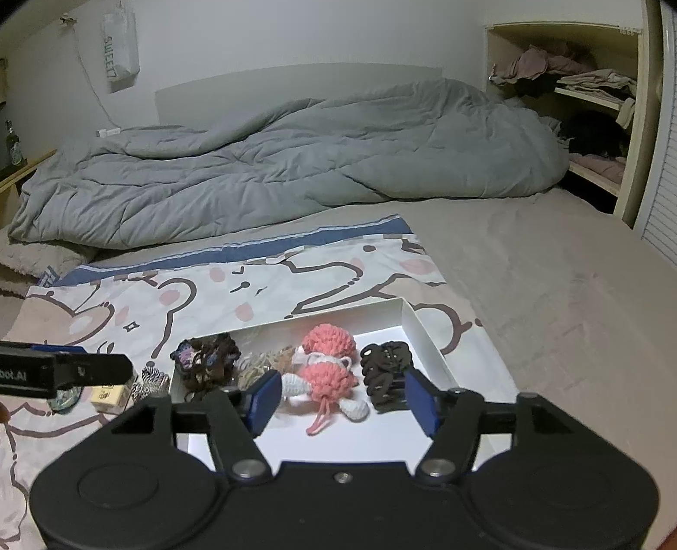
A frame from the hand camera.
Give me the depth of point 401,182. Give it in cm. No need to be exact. 82 cm.
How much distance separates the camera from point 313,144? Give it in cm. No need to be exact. 88 cm.
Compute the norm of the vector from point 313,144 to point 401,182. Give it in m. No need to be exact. 0.28 m.
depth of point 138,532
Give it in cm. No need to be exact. 3 cm.
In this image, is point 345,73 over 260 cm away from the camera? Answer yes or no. No.
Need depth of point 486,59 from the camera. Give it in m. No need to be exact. 1.11 m.
